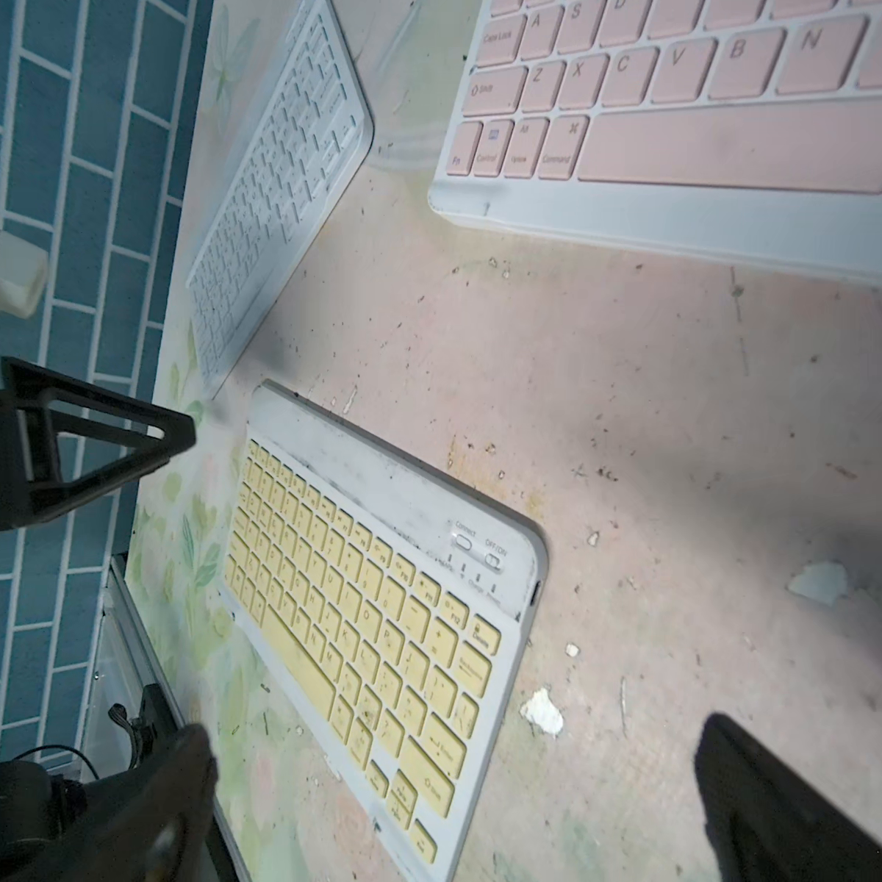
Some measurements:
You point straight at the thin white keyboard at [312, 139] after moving 9 cm to the left and 12 cm up.
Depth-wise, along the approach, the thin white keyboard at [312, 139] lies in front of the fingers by 30 cm.
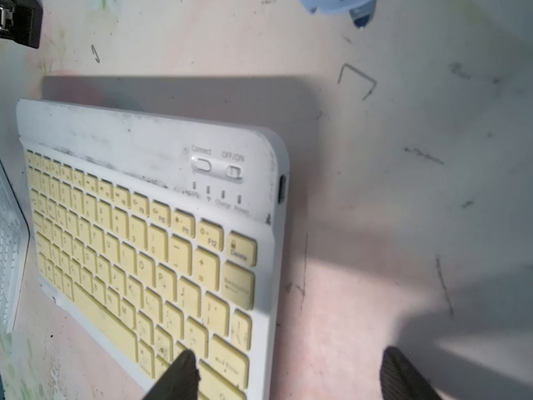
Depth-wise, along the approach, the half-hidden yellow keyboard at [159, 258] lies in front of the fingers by 5 cm.
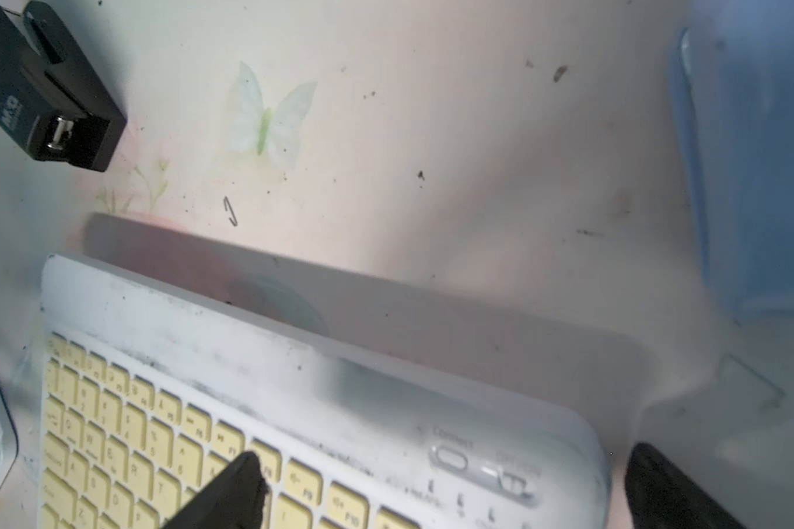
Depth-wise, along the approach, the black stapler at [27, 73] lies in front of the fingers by 12 cm.
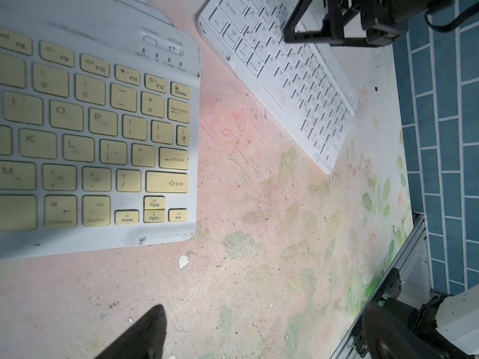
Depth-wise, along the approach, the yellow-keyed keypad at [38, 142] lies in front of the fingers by 5 cm.
